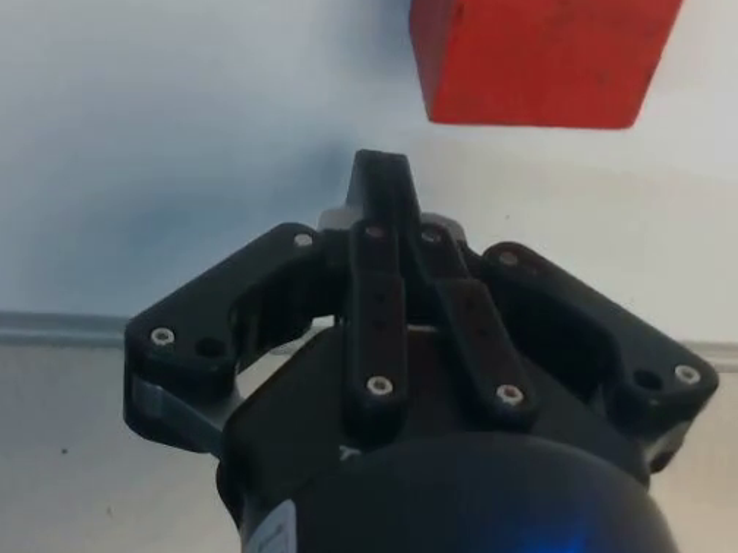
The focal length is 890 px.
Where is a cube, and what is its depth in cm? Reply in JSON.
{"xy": [551, 34], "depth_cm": 19.6}
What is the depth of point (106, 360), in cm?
36.6
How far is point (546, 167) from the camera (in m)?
0.288
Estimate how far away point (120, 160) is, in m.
0.286
